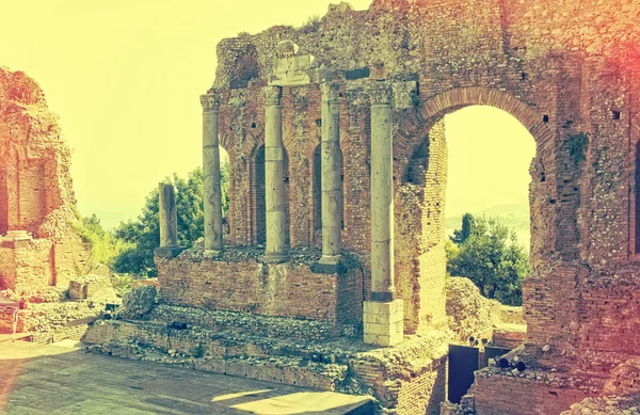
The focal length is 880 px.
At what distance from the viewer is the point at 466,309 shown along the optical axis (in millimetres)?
21828

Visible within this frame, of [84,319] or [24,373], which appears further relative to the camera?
[84,319]

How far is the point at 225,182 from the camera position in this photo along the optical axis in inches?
1647

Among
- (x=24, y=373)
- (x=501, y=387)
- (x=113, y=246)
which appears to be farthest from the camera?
(x=113, y=246)

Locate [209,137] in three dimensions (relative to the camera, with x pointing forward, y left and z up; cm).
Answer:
(2333, 294, 188)

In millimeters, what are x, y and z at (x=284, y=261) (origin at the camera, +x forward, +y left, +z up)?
(21406, 873, -1330)

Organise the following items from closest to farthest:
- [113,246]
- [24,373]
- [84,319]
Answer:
[24,373] → [84,319] → [113,246]

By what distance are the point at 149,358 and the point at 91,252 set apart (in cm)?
823

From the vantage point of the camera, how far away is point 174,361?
21.0 m

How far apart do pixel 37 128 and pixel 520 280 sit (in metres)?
16.7

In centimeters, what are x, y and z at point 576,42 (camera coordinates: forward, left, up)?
(1772, -519, 335)

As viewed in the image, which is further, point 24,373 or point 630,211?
point 24,373

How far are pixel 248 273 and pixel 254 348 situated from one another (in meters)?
2.48

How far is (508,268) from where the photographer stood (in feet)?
99.1

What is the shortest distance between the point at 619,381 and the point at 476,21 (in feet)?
27.5

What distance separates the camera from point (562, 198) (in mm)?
17828

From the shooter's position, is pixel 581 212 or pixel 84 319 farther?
pixel 84 319

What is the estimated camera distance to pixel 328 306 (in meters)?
20.3

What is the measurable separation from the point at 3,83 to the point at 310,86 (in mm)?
11211

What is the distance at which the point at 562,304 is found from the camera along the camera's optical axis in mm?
17469

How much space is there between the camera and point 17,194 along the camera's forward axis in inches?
1079

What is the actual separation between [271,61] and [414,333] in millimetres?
8357

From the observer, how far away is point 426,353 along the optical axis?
1917 centimetres
